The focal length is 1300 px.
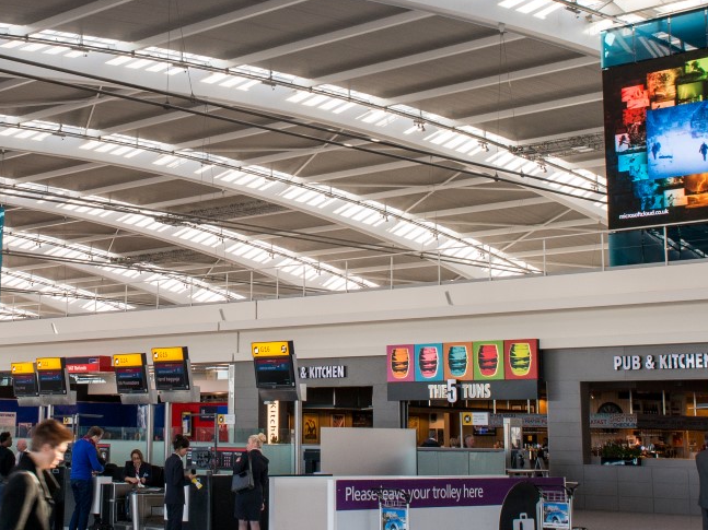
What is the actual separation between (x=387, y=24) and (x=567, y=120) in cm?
982

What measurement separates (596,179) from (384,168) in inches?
272

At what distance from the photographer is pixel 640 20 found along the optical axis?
26709 millimetres

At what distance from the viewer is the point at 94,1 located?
23.1 meters

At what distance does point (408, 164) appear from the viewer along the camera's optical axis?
3651 cm

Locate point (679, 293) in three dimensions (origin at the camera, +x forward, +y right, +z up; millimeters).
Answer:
(23178, 5574, -460)

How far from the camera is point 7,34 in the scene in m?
24.6

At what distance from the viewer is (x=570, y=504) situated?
17.4m

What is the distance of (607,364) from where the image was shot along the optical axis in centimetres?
2467

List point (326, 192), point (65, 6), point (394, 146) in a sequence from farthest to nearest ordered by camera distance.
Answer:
point (326, 192) → point (394, 146) → point (65, 6)

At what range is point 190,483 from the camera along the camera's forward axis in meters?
15.5

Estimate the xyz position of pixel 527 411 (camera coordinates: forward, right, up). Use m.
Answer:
(27.64, 3.56, -3.01)

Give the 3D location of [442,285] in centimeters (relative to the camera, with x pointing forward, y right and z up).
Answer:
(2628, 174, -40)

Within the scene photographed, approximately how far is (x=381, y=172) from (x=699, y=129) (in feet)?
53.3

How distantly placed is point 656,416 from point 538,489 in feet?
30.2

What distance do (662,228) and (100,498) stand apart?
13217 millimetres

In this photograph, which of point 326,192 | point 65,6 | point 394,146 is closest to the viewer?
point 65,6

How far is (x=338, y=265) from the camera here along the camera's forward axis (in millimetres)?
50660

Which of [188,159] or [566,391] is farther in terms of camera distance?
[188,159]

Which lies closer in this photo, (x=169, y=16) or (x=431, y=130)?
(x=169, y=16)

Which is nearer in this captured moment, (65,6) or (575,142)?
(65,6)

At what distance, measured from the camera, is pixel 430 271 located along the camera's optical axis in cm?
3412

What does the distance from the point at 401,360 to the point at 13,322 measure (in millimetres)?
12727
